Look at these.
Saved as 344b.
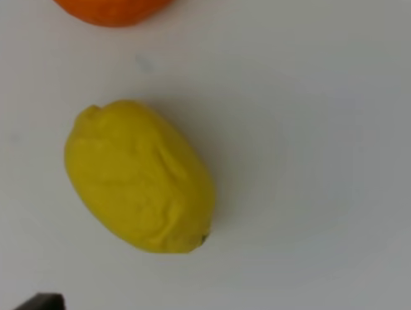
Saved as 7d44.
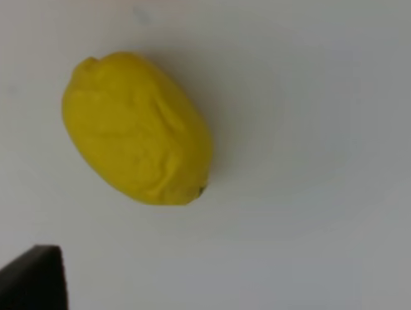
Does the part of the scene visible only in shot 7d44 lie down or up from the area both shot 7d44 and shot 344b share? down
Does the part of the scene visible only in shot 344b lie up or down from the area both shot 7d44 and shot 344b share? up
